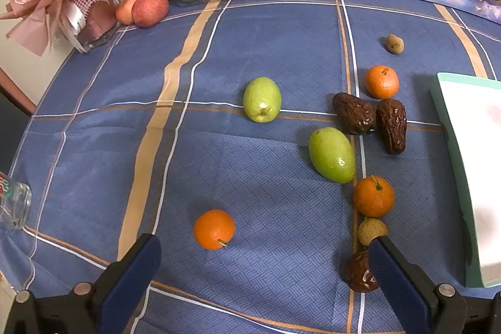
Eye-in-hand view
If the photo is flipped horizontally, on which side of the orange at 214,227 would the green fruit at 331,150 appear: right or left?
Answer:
left
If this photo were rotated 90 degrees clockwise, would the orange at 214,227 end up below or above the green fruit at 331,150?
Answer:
above
